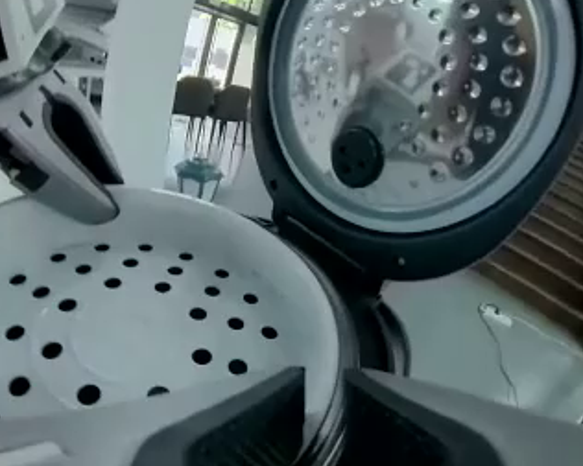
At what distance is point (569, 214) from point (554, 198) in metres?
0.237

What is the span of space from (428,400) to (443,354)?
4.473 feet

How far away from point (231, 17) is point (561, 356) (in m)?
7.190

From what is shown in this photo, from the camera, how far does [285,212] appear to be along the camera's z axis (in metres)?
0.257

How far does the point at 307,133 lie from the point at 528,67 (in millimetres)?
169

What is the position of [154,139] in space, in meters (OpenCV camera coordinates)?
(-0.566, -0.379, 1.068)

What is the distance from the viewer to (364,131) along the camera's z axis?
187 millimetres

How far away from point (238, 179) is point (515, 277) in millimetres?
2718

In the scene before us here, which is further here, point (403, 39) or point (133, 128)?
point (133, 128)

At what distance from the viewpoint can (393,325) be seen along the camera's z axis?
18.1 cm

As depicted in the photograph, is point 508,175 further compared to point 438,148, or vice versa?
point 438,148

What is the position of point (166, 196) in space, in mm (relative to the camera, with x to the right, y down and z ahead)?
(-89, -26, 193)

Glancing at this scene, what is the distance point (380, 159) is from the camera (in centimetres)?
18.4

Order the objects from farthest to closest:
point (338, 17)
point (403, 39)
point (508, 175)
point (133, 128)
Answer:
point (133, 128) → point (338, 17) → point (403, 39) → point (508, 175)

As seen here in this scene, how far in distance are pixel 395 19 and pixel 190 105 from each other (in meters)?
2.991

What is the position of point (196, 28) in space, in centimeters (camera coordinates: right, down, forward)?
(-200.9, -409.5, 481.1)

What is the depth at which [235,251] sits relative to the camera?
18.4 cm

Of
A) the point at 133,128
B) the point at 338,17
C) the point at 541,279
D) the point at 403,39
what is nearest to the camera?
the point at 403,39

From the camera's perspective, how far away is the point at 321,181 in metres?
0.227

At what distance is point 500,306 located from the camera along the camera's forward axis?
1.532 metres

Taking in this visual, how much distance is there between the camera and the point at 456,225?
0.145 m

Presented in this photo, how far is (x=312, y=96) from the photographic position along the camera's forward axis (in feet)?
0.712

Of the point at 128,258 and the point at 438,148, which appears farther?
the point at 128,258
